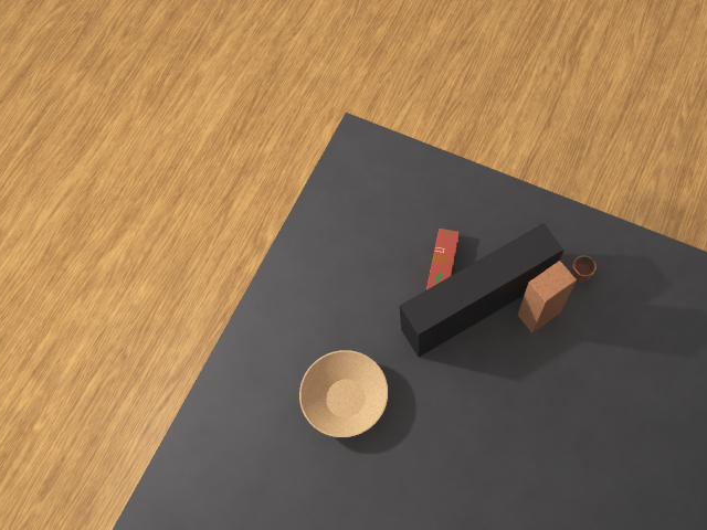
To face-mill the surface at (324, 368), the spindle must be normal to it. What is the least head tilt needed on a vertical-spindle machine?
Roughly 47°
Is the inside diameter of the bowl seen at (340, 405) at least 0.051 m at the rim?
Yes
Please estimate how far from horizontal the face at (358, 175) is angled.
Roughly 0°
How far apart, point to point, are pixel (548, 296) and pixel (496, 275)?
Roughly 0.075 m
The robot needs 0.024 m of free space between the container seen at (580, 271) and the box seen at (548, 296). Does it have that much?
Yes
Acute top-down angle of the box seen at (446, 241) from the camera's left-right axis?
Roughly 77°
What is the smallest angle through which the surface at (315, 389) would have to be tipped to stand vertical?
Roughly 46°
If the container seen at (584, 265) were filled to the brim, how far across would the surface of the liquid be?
Roughly 0.028 m
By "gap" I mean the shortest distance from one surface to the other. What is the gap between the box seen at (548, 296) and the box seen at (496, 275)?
Roughly 0.015 m
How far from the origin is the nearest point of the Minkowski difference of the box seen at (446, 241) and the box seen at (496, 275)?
Roughly 0.005 m
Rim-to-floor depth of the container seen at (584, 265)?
Roughly 0.024 m
